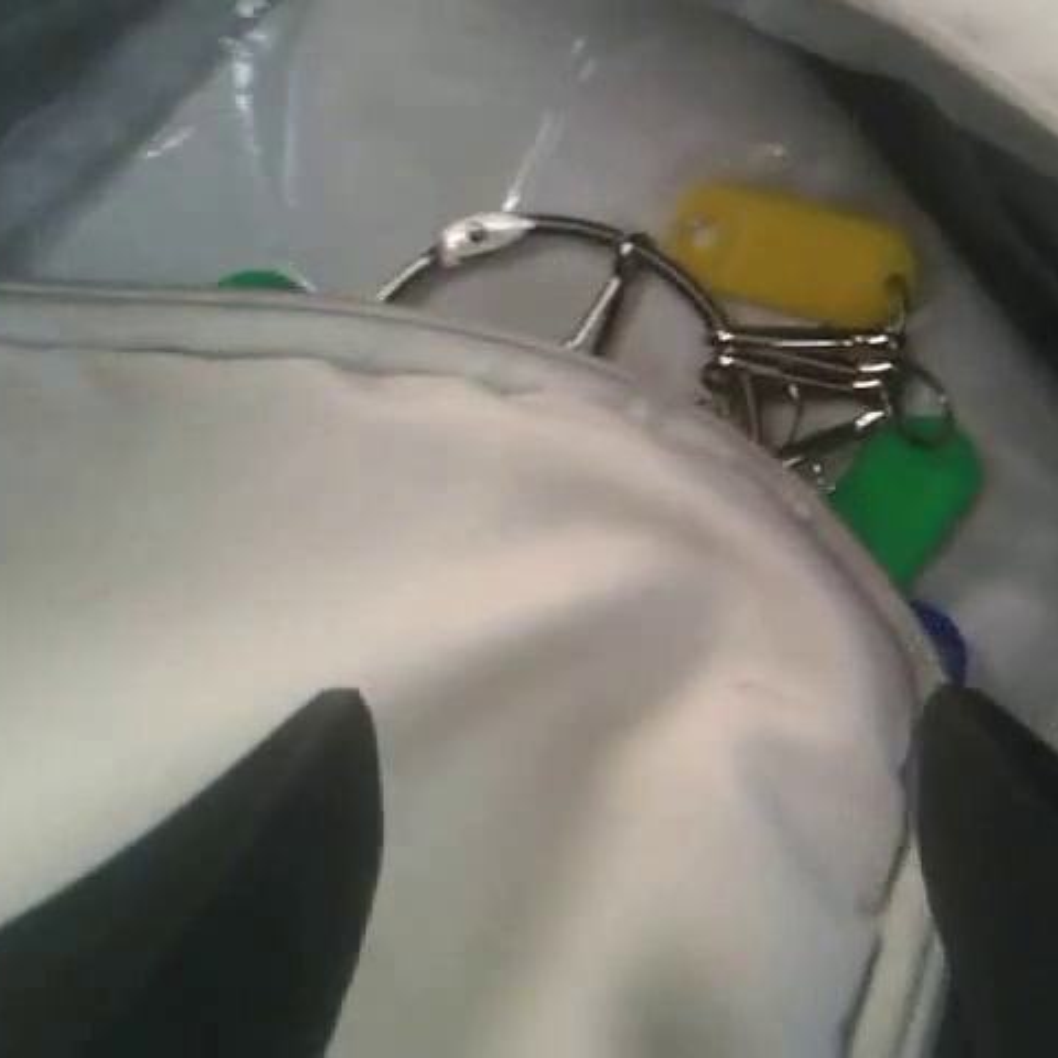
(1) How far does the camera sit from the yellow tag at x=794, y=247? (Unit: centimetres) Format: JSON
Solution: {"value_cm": 20.2}
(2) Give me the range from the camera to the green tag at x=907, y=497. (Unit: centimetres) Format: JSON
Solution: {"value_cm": 20.3}
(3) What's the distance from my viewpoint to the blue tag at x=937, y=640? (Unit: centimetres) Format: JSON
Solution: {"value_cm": 19.9}
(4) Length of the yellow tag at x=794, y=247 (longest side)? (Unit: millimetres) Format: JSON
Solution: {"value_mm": 46}
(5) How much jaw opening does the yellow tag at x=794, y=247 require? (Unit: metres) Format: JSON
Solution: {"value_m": 0.022}
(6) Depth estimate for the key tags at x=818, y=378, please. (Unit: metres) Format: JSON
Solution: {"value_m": 0.203}
